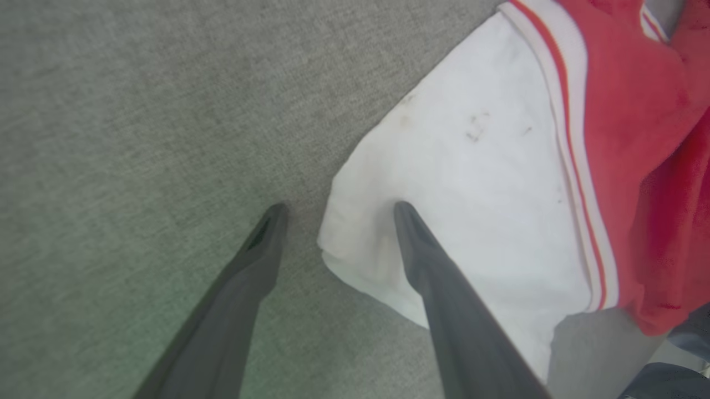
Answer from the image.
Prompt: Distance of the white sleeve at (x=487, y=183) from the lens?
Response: About 11.8 cm.

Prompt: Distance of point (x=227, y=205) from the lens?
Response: About 8.9 cm.

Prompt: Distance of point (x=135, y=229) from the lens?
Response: About 8.3 cm.

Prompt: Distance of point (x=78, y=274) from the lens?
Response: About 7.9 cm.

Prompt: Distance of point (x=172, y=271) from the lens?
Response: About 8.6 cm.

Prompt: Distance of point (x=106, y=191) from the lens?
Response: About 8.0 cm.

